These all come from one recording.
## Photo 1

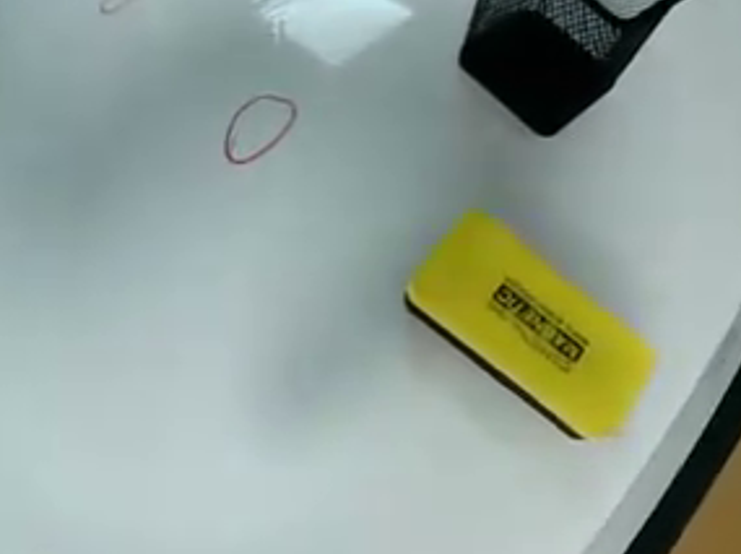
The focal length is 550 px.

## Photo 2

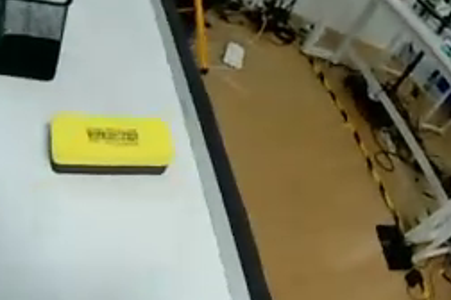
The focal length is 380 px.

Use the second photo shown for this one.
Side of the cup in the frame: left.
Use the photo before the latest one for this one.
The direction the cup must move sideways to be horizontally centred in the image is left.
